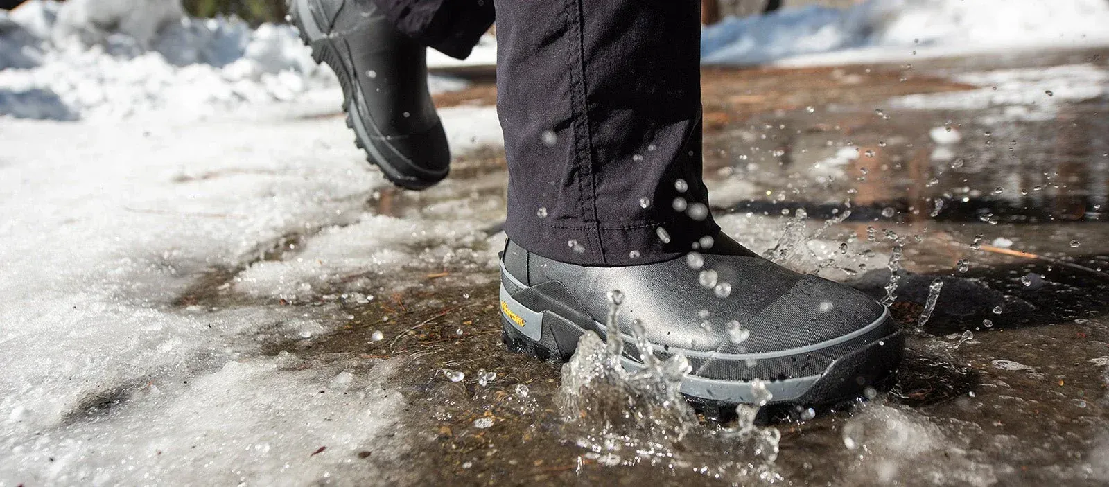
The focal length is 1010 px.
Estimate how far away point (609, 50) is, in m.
0.71
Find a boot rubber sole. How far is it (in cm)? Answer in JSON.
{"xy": [707, 389], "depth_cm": 72.5}
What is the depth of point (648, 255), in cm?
76.0
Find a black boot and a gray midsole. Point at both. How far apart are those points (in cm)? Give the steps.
Black boot: at (710, 323), depth ≈ 73.8 cm
Gray midsole: at (717, 354), depth ≈ 72.4 cm
Gap in the image plane ≈ 2.1 cm
Depth gap = 73.8 - 72.4 = 1.4 cm
Distance = √(gap in the image plane² + depth gap²) = √(2.1² + 1.4²) = 2.5 cm
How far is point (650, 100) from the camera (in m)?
0.73
